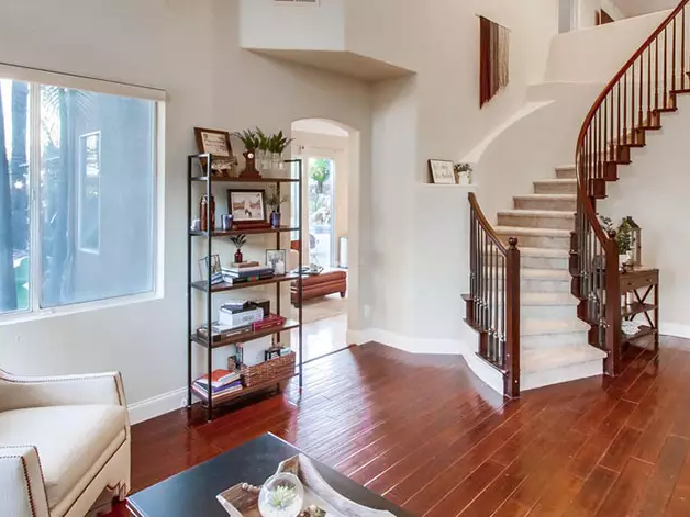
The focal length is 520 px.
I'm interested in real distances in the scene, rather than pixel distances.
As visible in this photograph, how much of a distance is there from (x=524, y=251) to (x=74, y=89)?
12.7 feet

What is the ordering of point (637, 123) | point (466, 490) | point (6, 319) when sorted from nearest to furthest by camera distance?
point (466, 490) < point (6, 319) < point (637, 123)

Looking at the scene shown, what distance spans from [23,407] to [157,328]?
1.13 meters

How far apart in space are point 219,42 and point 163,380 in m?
2.46

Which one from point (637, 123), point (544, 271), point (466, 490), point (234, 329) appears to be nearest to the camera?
point (466, 490)

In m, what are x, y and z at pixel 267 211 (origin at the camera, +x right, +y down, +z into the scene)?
(-0.60, -0.37, 4.17)

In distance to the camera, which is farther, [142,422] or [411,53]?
[411,53]

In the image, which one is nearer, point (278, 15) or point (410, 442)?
point (410, 442)

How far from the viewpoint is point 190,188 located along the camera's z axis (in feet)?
12.3

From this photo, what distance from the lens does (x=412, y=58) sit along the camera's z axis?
15.7ft

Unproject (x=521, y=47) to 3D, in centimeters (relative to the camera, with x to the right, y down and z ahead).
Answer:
(226, -270, 642)

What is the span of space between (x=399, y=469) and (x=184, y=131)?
2.65 metres

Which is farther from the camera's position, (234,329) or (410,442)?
(234,329)

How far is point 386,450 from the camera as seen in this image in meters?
3.02

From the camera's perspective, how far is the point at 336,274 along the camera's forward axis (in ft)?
26.7

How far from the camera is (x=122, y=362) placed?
3512mm

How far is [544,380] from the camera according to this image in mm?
3927

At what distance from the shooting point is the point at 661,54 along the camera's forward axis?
6.20 m

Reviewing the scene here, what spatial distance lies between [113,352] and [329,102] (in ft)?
9.08

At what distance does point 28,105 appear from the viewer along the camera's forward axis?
315 centimetres

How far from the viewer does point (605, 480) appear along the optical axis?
256 centimetres

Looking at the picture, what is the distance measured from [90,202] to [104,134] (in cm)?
45

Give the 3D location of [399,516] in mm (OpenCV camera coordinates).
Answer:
(176, 822, 1631)
